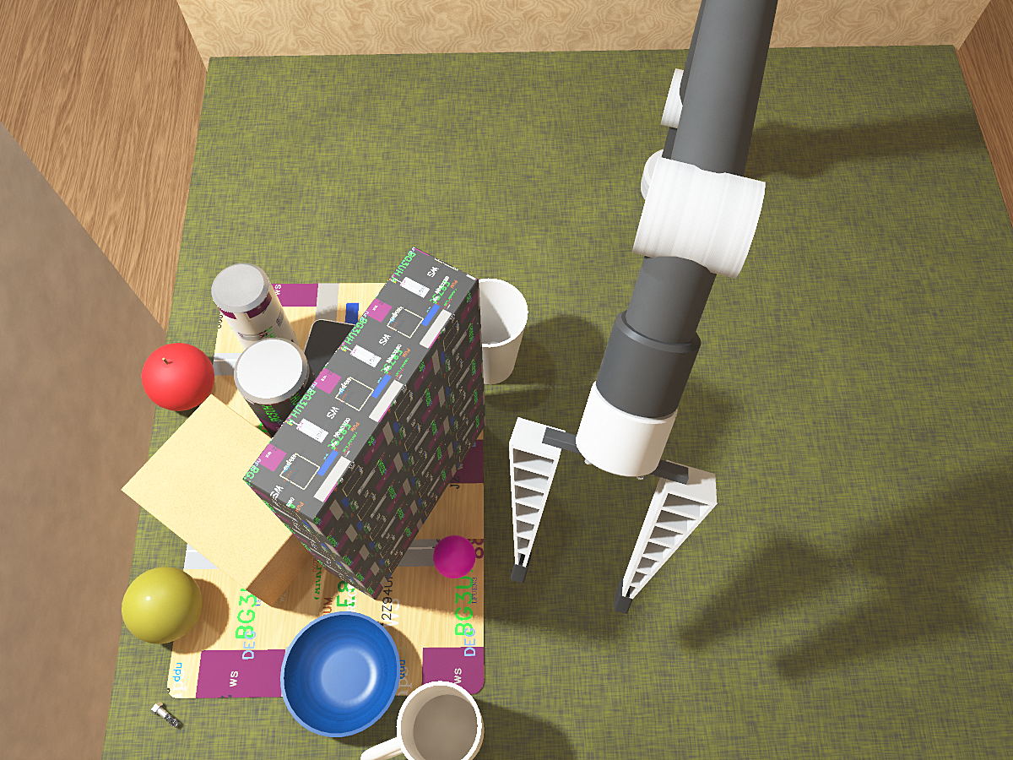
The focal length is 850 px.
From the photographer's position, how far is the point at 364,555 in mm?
678

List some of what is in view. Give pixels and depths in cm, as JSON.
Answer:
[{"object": "ball", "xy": [454, 556], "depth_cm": 77.0}]

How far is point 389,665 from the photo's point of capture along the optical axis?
75.4cm

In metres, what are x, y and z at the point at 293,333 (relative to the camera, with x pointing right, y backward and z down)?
(-0.220, -0.873, -0.048)

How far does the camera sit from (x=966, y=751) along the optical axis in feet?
2.441

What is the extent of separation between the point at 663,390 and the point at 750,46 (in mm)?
205

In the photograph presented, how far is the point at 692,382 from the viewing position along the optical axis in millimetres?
889

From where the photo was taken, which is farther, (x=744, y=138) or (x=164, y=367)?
(x=164, y=367)

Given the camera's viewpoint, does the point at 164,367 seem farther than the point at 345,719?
Yes

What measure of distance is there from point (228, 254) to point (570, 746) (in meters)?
0.627

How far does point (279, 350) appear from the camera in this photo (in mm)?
764

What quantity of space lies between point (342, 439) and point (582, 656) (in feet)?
1.167

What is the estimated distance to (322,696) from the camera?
754 mm

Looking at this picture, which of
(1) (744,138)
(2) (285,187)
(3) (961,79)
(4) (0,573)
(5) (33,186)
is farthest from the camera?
(5) (33,186)

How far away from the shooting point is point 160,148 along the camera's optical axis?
7.142 ft

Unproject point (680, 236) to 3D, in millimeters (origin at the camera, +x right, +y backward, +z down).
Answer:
(95, -459, -78)

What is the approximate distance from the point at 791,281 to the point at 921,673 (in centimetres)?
41.7

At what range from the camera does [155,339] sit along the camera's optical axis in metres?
1.726
